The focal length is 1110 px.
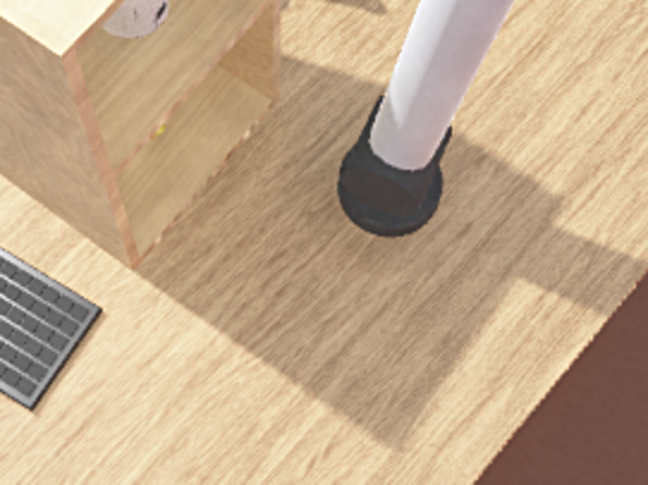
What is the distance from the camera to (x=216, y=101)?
1.328 meters

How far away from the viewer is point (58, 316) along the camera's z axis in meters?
1.224

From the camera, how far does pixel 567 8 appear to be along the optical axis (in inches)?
55.61

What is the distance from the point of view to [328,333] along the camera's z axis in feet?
4.097

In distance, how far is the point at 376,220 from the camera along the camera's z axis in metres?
1.260
